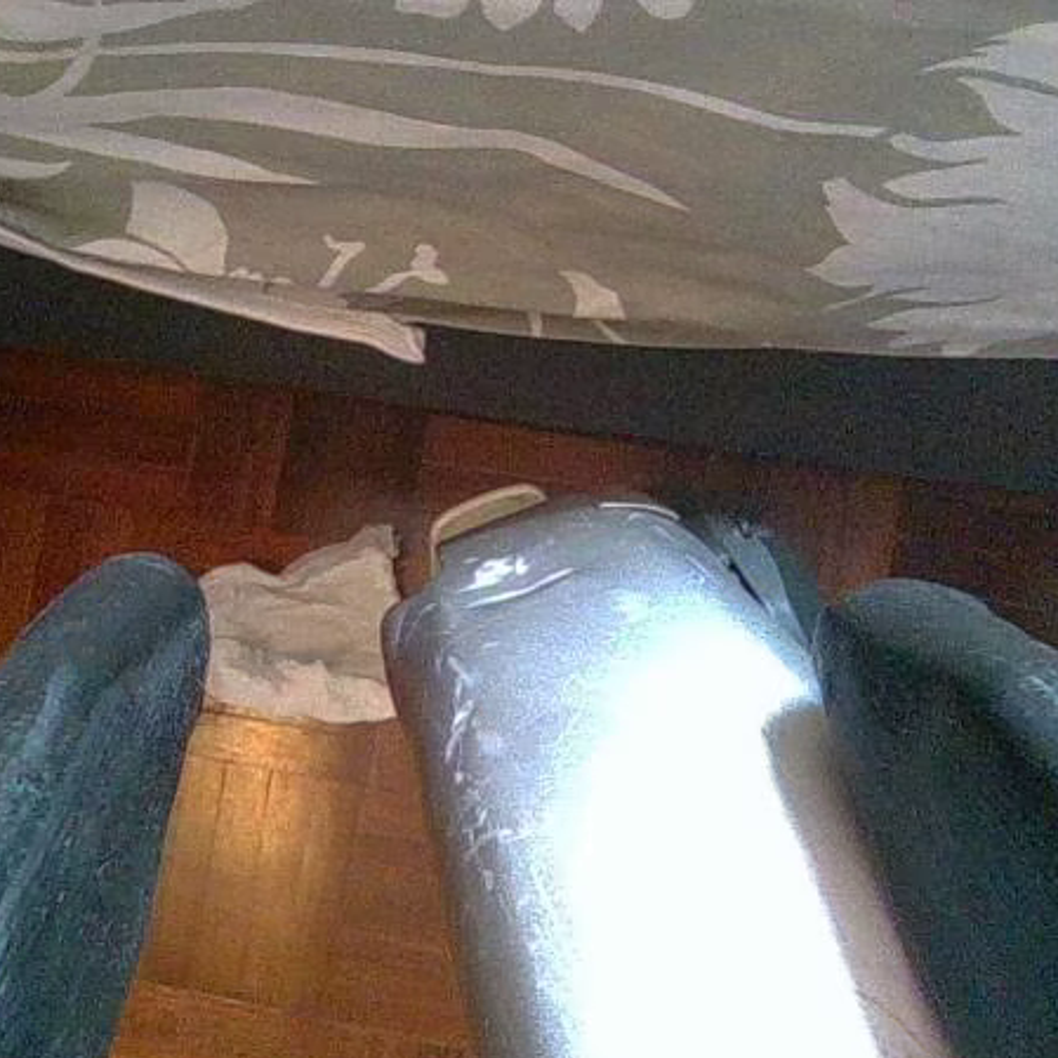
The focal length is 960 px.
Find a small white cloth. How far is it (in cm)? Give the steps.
Position in the image: (295, 646)
Opposite edges: (298, 563), (305, 718)
Apparent size = sqrt((305 - 298)**2 + (718 - 563)**2) = 155 px
True size ~ 8.6 cm
Depth = focal length * true size / apparent size = 960 * 8.6 / 155 = 53.3 cm
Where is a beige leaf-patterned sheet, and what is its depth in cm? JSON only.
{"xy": [955, 177], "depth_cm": 18.1}
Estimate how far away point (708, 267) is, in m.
0.224
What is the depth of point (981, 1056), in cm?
7.1
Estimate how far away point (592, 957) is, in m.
0.089
